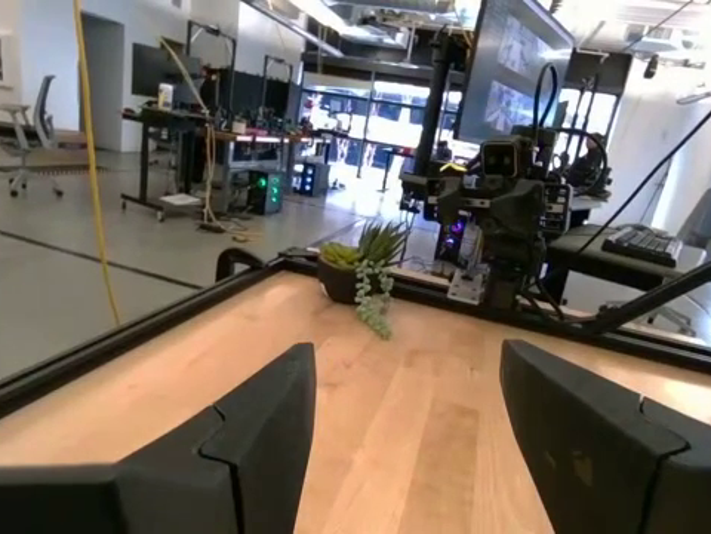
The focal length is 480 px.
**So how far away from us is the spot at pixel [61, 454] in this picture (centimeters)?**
Its depth is about 32.9 cm.

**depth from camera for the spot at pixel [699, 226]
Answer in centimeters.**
I'd say 314.3 cm.

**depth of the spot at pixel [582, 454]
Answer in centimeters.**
The depth is 7.3 cm.

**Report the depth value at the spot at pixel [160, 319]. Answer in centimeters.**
Close to 52.2 cm.

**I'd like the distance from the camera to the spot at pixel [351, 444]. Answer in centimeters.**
Depth: 39.3 cm.

